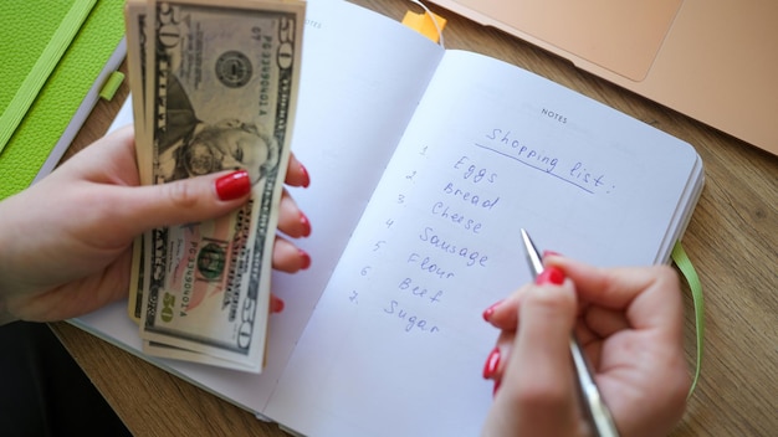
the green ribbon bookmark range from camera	52 centimetres
